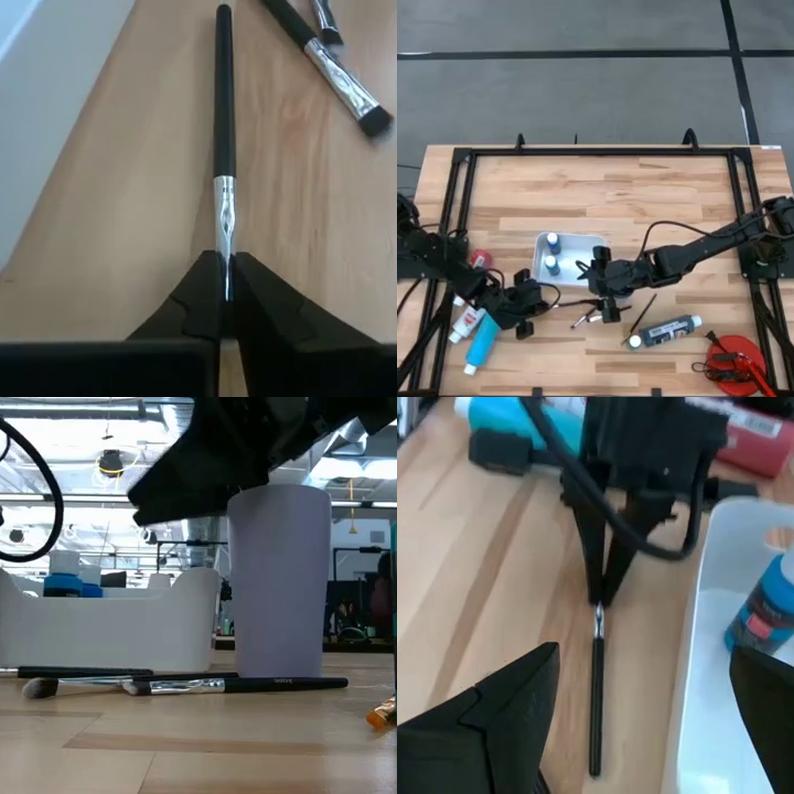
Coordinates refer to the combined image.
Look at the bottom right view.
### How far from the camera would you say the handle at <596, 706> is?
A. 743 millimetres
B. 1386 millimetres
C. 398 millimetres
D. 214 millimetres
D.

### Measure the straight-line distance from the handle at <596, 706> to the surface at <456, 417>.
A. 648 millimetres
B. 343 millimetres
B.

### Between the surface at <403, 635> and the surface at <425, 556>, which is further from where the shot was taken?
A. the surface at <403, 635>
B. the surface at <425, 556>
B.

